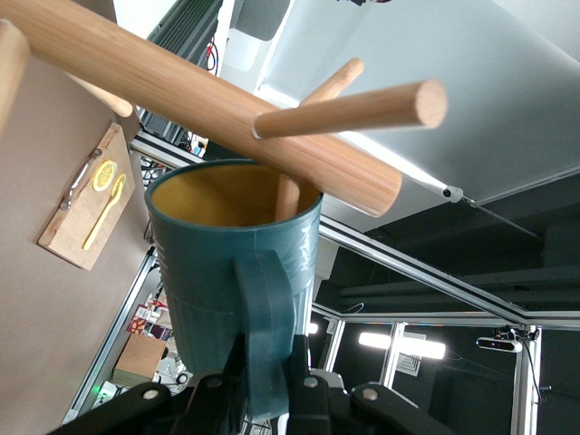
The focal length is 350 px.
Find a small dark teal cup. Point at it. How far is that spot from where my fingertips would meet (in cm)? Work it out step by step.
Where the fingertips would meet: pixel (270, 354), depth ≈ 16.4 cm
Small dark teal cup: pixel (238, 267), depth ≈ 12.0 cm
Forward = object depth − fingertip depth = 12.0 − 16.4 = -4.4 cm
Right of the fingertips ≈ -0.8 cm
Down from the fingertips ≈ -4.6 cm
Total distance = √(forward² + right² + down²) = √((-4.4)² + (-0.8)² + (-4.6)²) = 6.4 cm
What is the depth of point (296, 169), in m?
0.156
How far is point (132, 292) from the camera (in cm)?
213.6
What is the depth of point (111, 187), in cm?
71.8
